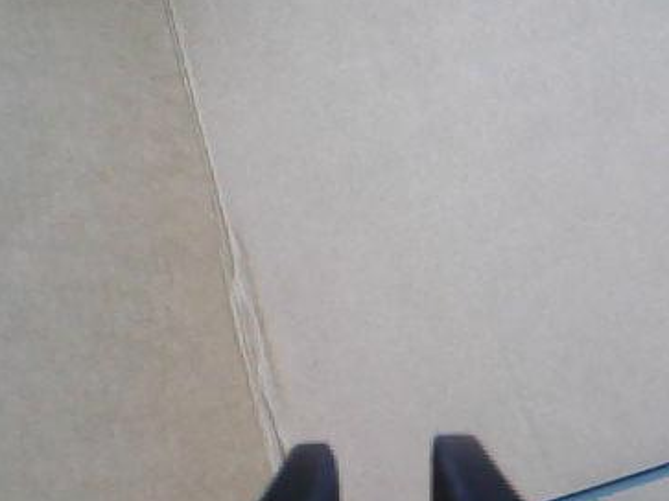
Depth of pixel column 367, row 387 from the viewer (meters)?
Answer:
roughly 0.258 m
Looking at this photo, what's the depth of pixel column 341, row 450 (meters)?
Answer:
roughly 0.251 m
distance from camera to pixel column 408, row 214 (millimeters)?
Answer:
roughly 283 mm
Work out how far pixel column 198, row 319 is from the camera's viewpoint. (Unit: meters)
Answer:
roughly 0.273 m
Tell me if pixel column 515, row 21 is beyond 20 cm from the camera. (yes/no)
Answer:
yes
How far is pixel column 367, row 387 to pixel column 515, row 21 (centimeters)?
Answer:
roughly 14.2 cm
